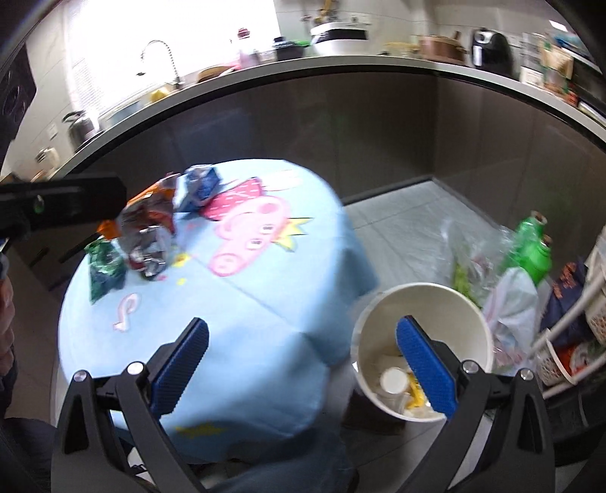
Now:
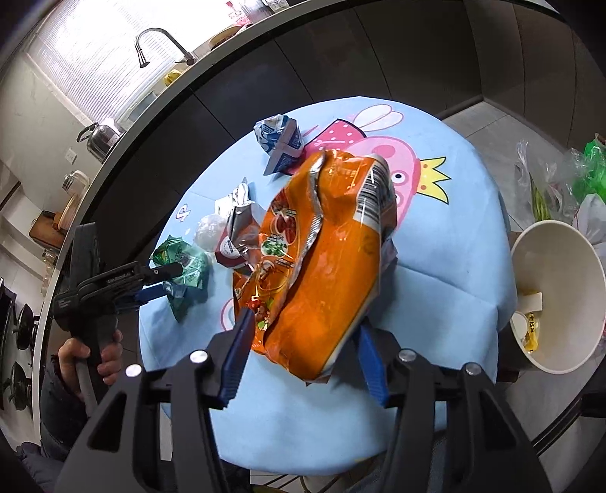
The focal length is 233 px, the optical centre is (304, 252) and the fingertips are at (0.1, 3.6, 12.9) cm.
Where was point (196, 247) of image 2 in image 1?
[119, 250]
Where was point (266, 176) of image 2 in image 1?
[177, 213]
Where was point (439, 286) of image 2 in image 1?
[257, 307]
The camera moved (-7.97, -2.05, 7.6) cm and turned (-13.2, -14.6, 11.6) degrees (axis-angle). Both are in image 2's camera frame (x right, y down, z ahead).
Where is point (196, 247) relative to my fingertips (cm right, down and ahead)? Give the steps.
Match in image 1: (119, 250)
Lens distortion: too large to triangulate
Depth ≈ 30.9 cm
Right of the camera ≈ -15.4 cm
Down from the camera ≈ -0.7 cm
From the fingertips = (right, down, depth) − fingertips = (-15.4, -0.7, 30.9) − (0.1, 3.6, 12.9) = (-15.5, -4.3, 18.0) cm
Would closing now pinch that exact spot? no
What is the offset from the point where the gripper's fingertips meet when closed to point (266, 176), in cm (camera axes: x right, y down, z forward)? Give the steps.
Match in image 1: (177, 213)
Lens distortion: too large to triangulate
Depth ≈ 32.8 cm
Right of the camera ≈ -5.6 cm
Down from the camera ≈ -11.2 cm
From the fingertips = (right, down, depth) − fingertips = (-5.6, -11.2, 32.8) − (0.1, 3.6, 12.9) = (-5.7, -14.8, 19.9) cm
Would closing now pinch that exact spot? no
